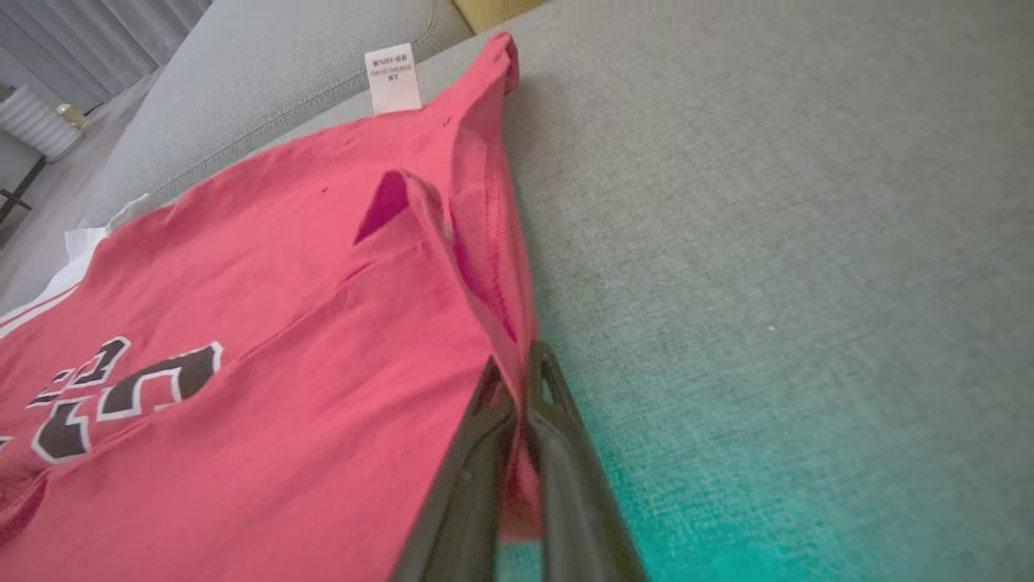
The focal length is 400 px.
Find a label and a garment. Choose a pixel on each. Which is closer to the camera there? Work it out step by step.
Label: at (389, 61), depth ≈ 20.8 cm
Garment: at (300, 308), depth ≈ 14.5 cm
Compare the depths: 14.5 < 20.8
Closer to the camera: garment
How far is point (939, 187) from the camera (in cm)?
11.4
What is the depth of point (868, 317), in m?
0.103
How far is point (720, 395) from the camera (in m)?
0.103
